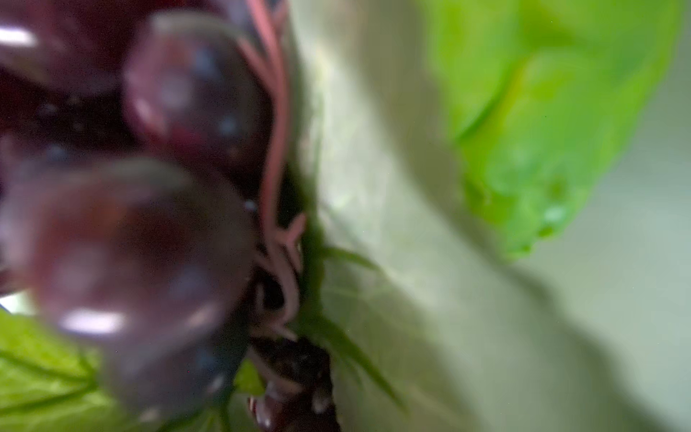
Q: Let me know the depth of pixel x=457, y=407. I need it in cm. No need to be exact. Write numbers in words.
A: Five centimetres
Q: Can you tell how far pixel x=322, y=385 is from the camera (cm)? No need to be exact. Write numbers in words.
A: Seven centimetres
Q: How much distance lies between pixel x=493, y=405 and pixel x=322, y=385, point to point (cm)? No need to be exact. Write numbers in words.
A: Four centimetres
Q: Quick one: depth of pixel x=493, y=405 (cm)? No need to be exact. Write numbers in words.
A: Five centimetres
Q: What's the distance to pixel x=329, y=378 from the camera position (cm)? No need to be exact. Write numbers in words.
A: Seven centimetres
Q: how far away is pixel x=457, y=407 from pixel x=329, y=378
I need it in cm. No need to be exact. Write numbers in words.
A: Four centimetres
